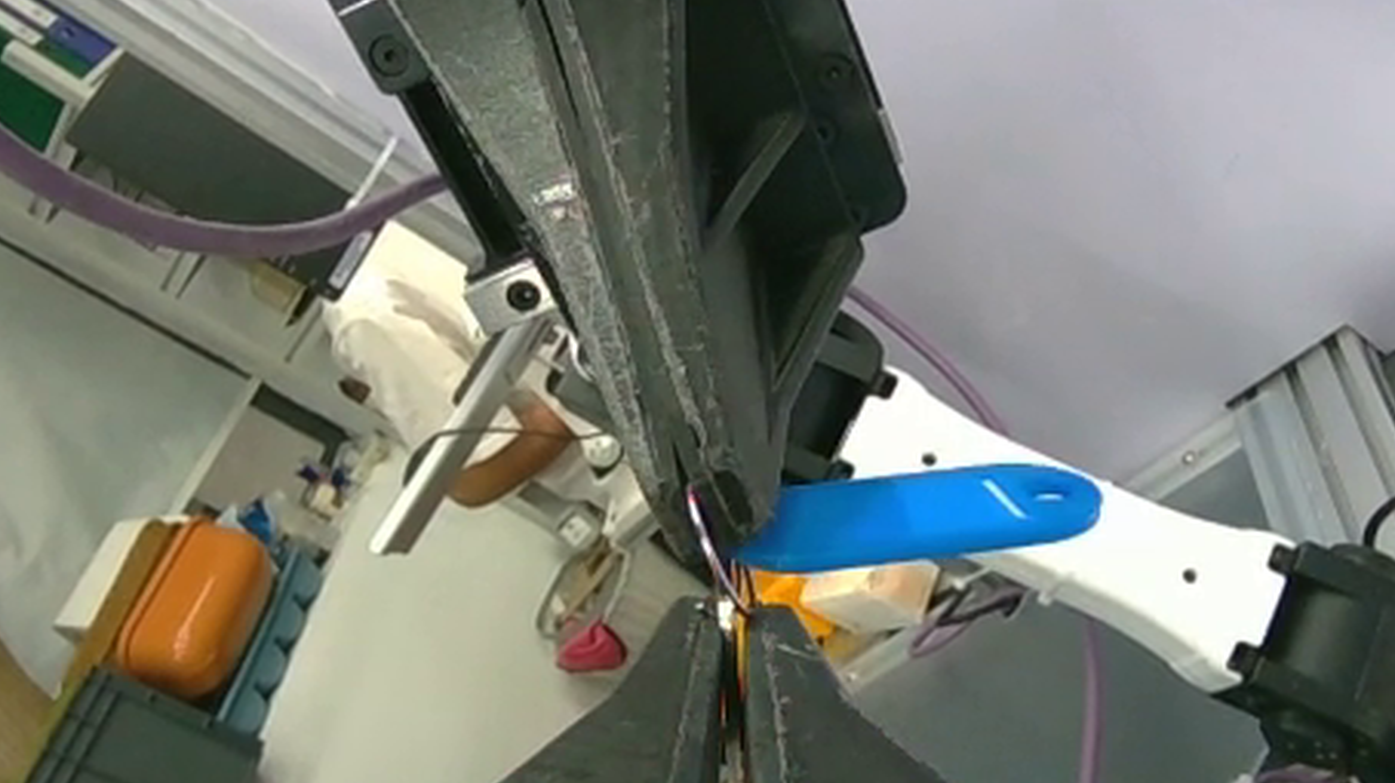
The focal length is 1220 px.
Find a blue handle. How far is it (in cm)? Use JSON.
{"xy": [1003, 505], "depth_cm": 15.4}
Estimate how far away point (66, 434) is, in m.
2.713
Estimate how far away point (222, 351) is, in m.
3.037
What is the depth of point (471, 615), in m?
2.838
